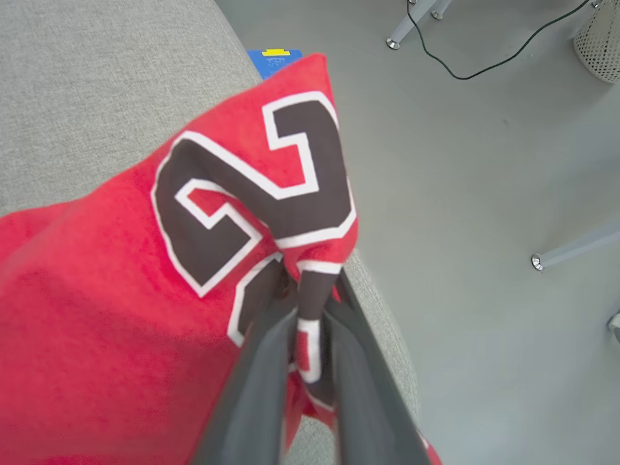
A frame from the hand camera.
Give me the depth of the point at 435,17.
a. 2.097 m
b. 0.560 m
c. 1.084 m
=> c
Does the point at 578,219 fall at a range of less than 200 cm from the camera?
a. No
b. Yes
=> b
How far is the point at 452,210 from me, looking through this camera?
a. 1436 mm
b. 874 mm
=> b
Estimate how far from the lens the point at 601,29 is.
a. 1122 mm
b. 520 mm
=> a
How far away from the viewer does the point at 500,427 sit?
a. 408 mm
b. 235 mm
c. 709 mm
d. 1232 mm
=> c
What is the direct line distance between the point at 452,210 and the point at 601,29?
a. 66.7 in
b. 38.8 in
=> b
